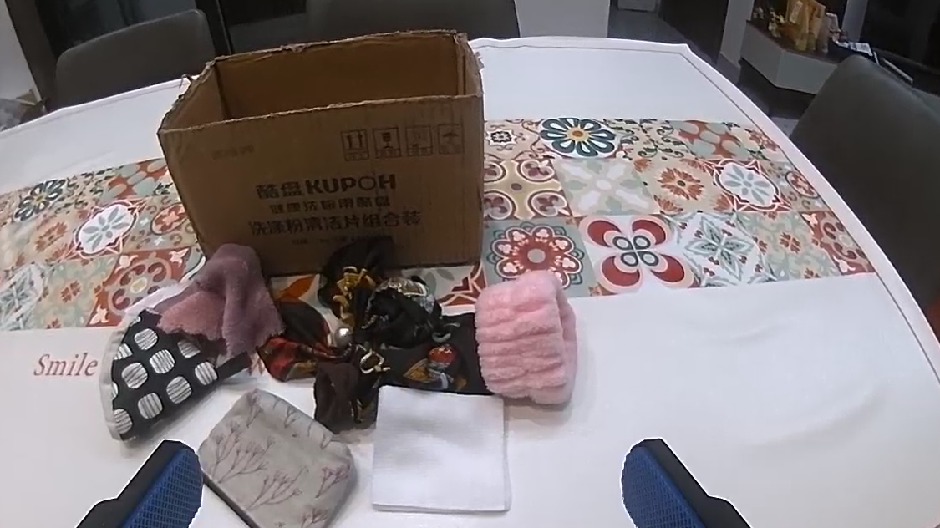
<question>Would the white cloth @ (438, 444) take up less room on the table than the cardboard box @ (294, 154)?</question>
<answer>Yes</answer>
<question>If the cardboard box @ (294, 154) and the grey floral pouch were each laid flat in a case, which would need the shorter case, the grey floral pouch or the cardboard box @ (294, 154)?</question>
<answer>The grey floral pouch</answer>
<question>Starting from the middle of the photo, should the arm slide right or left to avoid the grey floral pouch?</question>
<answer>Right</answer>
